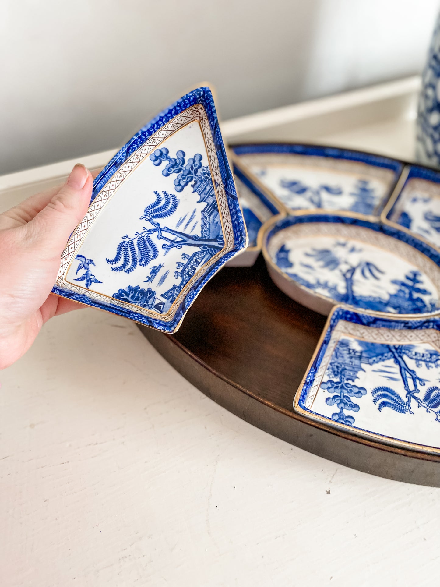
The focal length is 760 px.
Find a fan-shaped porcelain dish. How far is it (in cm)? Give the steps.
Position in the image: (156, 219)
Edge pixels: (112, 311), (211, 94)
Apparent size = sqrt((211 - 112)^2 + (311 - 94)^2) = 239 px
Actual size: about 17.0 cm
Depth = focal length * actual size / apparent size = 760 * 17.0 / 239 = 54.1 cm
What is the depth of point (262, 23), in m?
0.739
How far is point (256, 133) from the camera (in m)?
0.755
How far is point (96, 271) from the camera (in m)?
0.537
